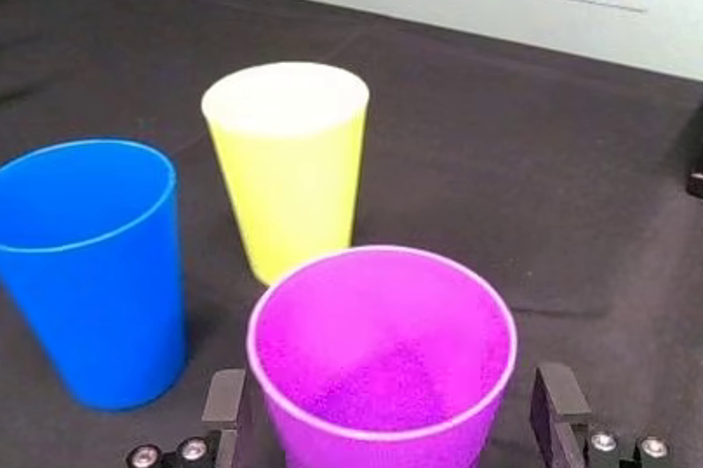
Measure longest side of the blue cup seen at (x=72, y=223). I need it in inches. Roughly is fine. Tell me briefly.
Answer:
It's 4 inches long.
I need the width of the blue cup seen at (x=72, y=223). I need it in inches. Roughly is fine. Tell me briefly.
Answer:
Roughly 2 inches.
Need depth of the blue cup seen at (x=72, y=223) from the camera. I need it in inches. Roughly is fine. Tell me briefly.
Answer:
Roughly 10 inches from the viewpoint.
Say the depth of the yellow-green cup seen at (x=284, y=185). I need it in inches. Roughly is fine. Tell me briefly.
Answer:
10 inches or so.
